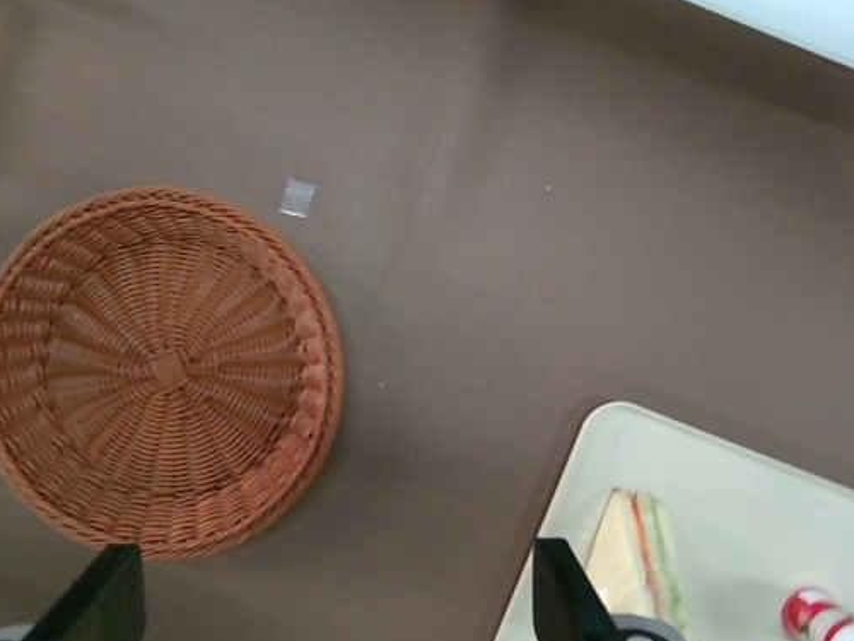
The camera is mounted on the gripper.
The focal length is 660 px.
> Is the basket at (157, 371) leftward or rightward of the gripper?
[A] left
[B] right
A
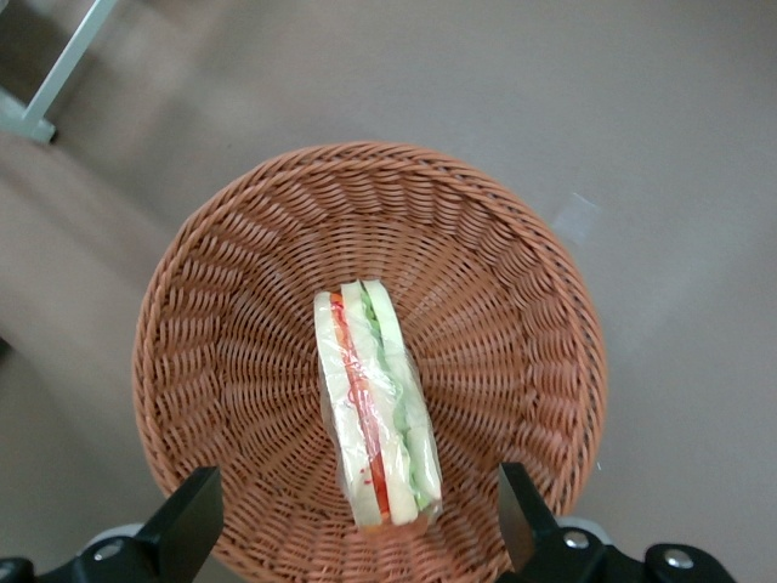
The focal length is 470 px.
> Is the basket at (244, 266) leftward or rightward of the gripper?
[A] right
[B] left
B
